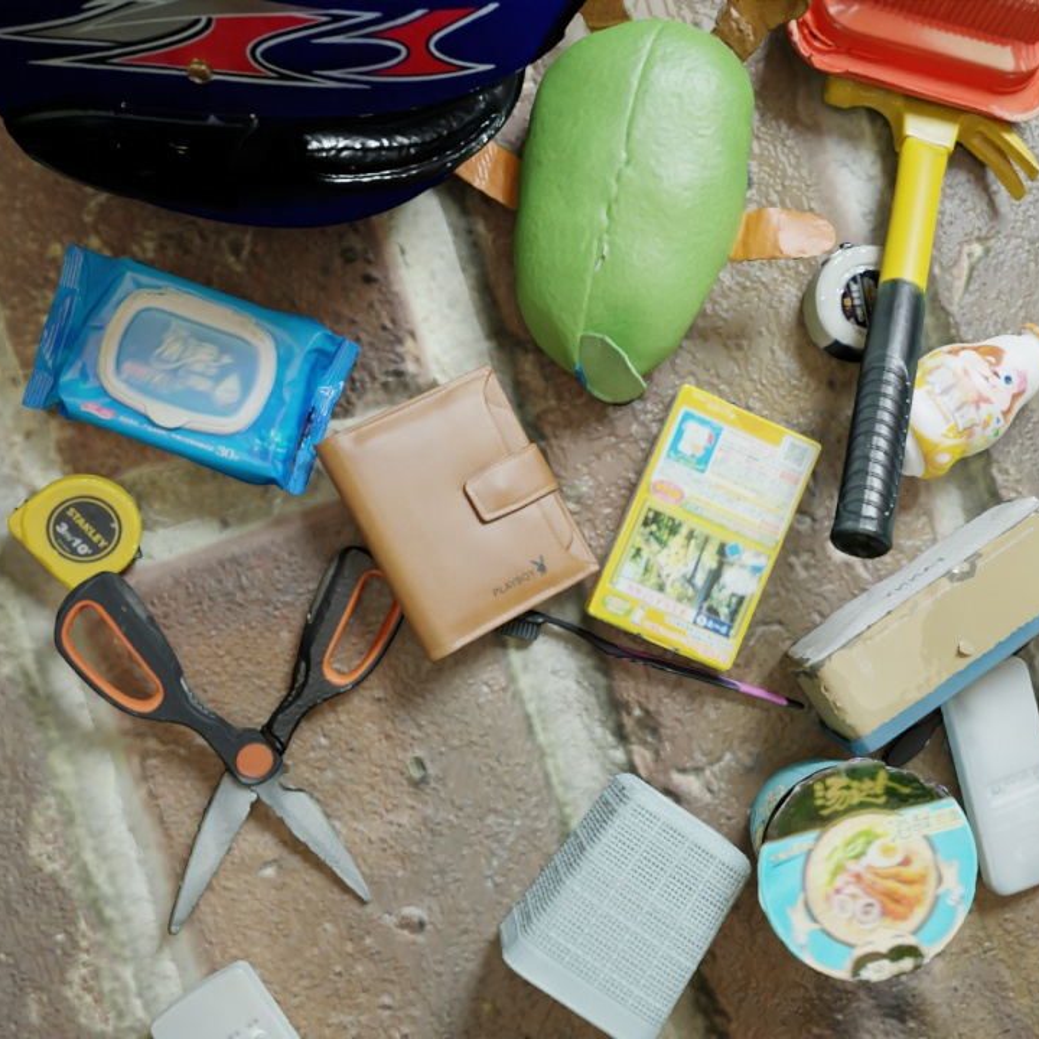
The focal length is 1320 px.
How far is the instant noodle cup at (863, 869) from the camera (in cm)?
70.8
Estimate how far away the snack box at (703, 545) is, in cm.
74.5
